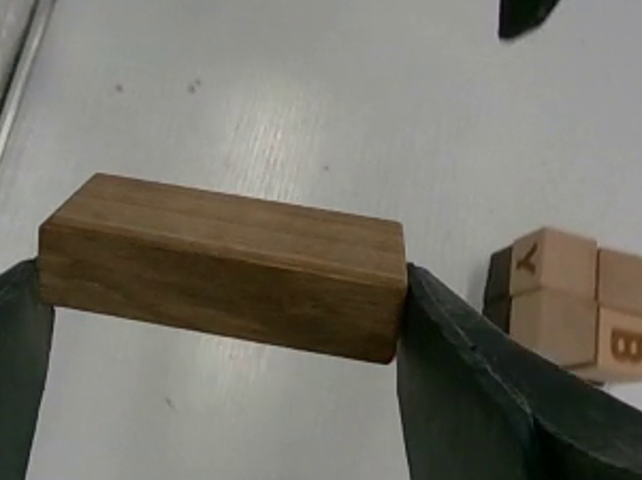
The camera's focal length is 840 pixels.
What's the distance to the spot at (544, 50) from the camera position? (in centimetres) I'd estimate 52.3 cm.
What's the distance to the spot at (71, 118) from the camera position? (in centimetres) Roughly 42.0 cm from the viewpoint.
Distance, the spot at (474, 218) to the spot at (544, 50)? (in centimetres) About 12.6 cm apart.
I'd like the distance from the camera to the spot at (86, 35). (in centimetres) It's 43.3 cm away.
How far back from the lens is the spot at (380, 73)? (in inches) Close to 19.0 in.
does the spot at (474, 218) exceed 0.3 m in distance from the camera yes
